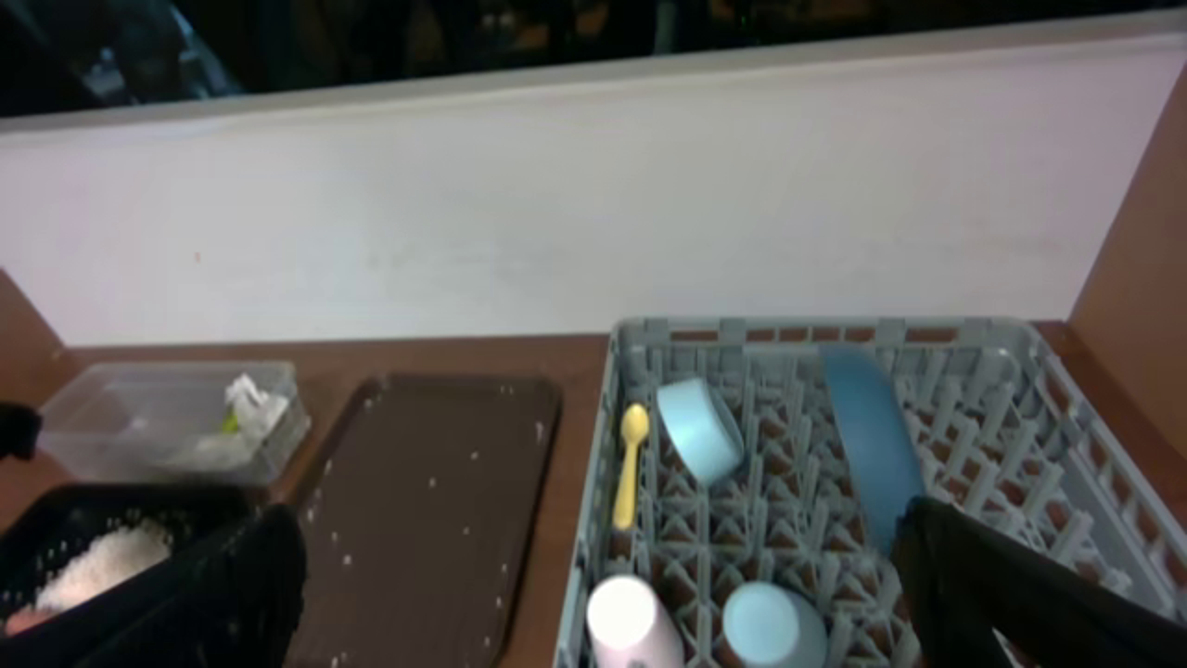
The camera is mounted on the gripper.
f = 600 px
Determine the length of the light blue cup seen at (694, 411). In centimetres, please.

10.5

How far is the light blue cup seen at (694, 411) located from the pink-white cup seen at (627, 622), in centimetres?

22.2

